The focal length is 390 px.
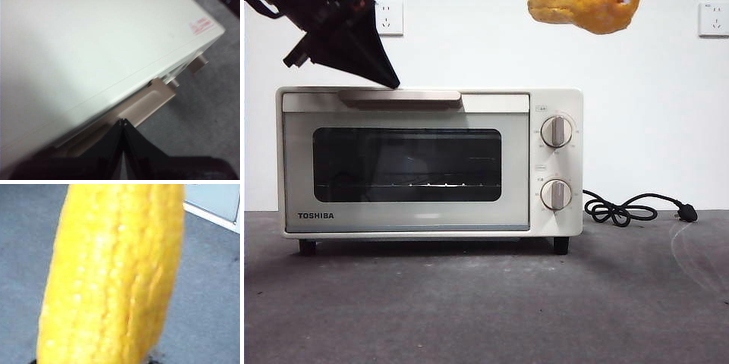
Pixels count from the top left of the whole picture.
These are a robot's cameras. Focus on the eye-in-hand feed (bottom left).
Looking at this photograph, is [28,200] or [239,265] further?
[28,200]

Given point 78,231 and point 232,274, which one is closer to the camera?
point 78,231

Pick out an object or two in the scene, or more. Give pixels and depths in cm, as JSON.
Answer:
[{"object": "corn", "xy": [114, 287], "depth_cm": 10.6}]

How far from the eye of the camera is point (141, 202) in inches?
4.15

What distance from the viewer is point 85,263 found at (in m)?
0.107

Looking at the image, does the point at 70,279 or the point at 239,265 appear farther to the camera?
the point at 239,265

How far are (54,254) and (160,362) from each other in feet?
0.856

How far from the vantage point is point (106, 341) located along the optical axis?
0.108 m

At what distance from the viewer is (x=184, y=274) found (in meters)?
0.380

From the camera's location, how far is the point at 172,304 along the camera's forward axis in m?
0.372

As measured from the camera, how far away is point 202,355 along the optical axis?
352 millimetres

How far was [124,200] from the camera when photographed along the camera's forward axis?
0.105 metres

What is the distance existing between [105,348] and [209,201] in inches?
10.09

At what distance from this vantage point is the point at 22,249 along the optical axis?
41.9cm

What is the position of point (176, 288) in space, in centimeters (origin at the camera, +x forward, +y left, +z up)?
(37.7, -5.3, -1.4)

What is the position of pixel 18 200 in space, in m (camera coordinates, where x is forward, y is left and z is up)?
(0.441, 0.115, 0.083)

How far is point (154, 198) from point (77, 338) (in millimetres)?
44
